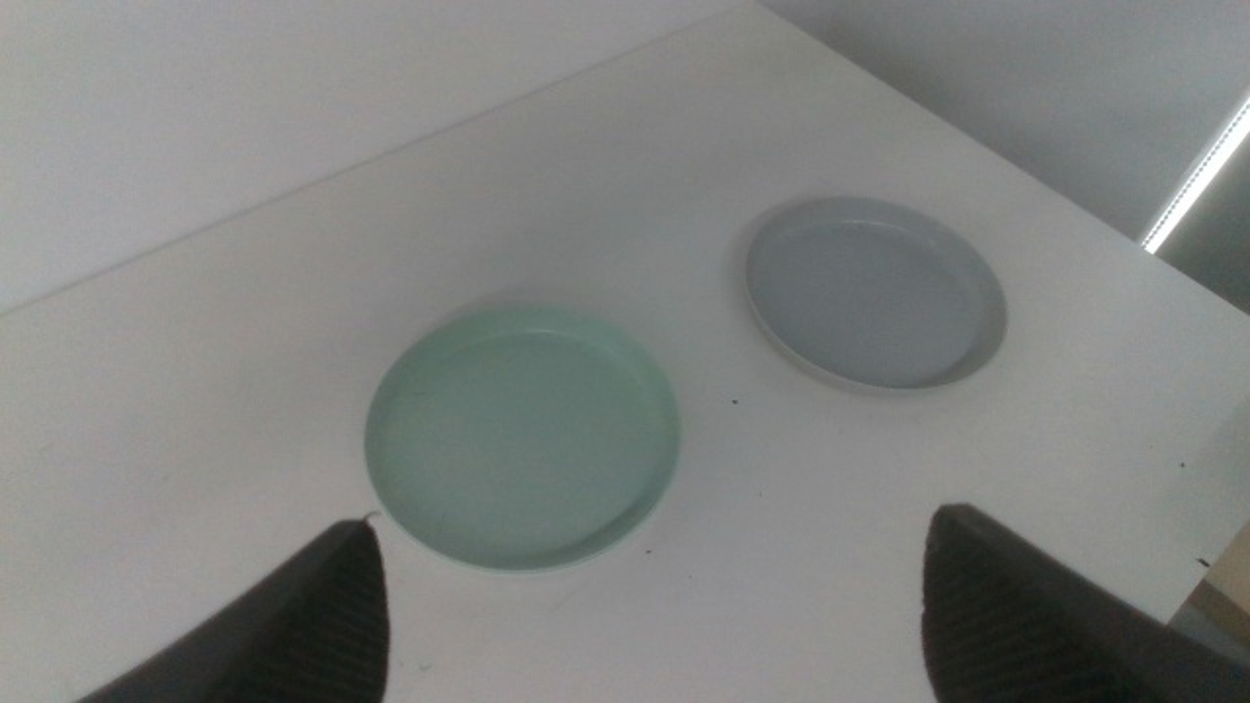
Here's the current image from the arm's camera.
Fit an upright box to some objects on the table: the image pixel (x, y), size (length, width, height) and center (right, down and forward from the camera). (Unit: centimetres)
1. gray plate: [875, 293]; [17.2, 16.8, 2.0]; [18.0, -4.6, 64.9] cm

